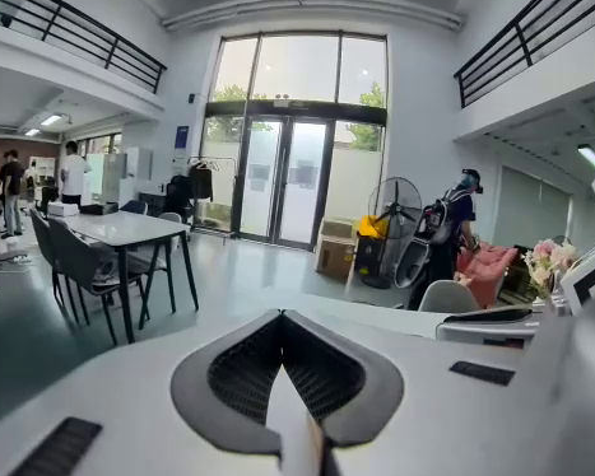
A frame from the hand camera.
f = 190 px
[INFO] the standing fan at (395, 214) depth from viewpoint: 2258 millimetres
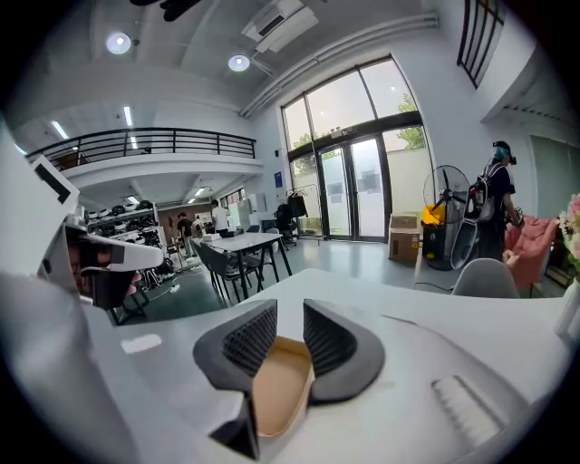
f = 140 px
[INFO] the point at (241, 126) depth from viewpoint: 3823 millimetres
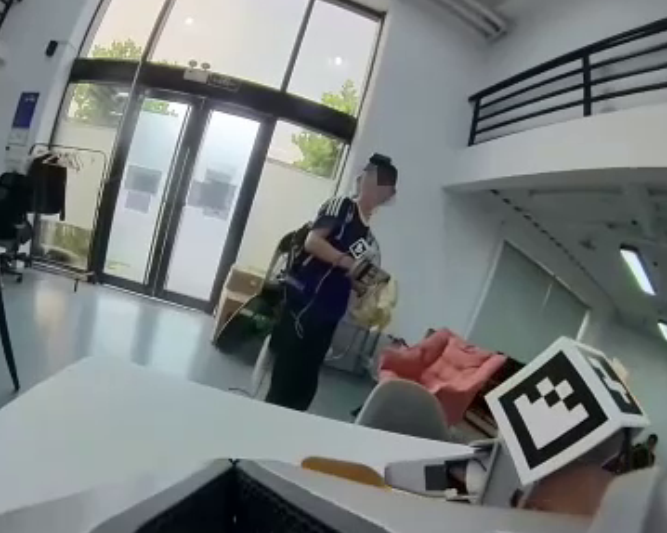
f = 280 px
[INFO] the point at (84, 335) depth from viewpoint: 1480 millimetres
